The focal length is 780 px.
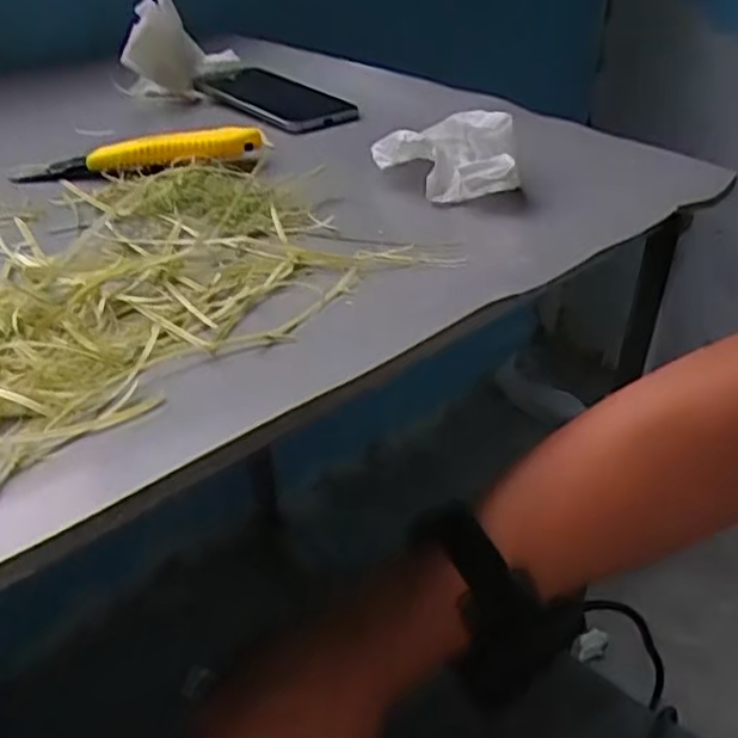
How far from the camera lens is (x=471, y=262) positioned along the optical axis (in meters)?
0.421

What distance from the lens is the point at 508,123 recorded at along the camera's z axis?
49.8cm

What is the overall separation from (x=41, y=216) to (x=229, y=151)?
137 millimetres

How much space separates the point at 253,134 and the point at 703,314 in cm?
128.2

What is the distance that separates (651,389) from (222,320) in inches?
8.23

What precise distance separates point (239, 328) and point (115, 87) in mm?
437

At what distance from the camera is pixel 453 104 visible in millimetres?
710

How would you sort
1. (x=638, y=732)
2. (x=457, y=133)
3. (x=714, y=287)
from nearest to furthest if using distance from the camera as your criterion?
1. (x=638, y=732)
2. (x=457, y=133)
3. (x=714, y=287)

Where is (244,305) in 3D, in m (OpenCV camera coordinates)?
(-0.063, -0.032, 0.392)

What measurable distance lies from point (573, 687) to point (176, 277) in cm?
36.0

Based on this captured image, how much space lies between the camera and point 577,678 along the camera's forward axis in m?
0.512

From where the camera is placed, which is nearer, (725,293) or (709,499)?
(709,499)

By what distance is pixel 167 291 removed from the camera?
40.0cm

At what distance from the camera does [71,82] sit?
719mm

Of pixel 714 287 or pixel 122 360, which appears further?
pixel 714 287

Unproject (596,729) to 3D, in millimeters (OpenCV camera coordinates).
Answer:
(141, 223, 480)

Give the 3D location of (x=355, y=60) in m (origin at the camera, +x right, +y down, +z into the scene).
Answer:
(-0.014, -0.305, 0.766)

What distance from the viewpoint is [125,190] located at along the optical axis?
1.665 ft

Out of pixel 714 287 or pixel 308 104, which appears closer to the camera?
pixel 308 104

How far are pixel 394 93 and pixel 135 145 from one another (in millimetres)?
294

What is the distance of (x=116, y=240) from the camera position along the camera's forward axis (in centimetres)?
44.5

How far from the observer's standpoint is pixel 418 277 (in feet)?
1.385

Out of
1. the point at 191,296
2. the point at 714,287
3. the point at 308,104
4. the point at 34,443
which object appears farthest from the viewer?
the point at 714,287
